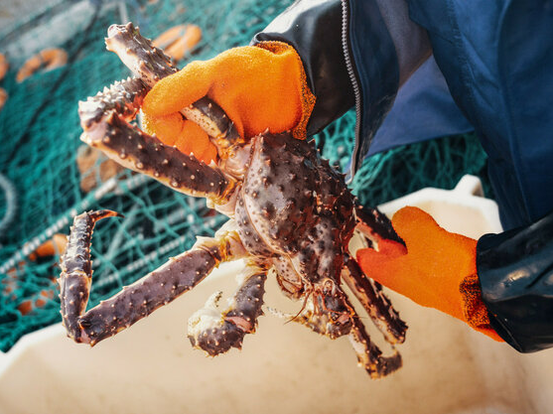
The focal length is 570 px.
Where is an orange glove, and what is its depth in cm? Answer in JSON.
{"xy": [235, 91], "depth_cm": 46.6}
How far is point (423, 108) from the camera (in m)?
0.64
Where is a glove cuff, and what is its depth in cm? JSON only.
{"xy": [301, 83], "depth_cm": 49.9}
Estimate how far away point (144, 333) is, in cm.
60.1
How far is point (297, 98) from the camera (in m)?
0.50
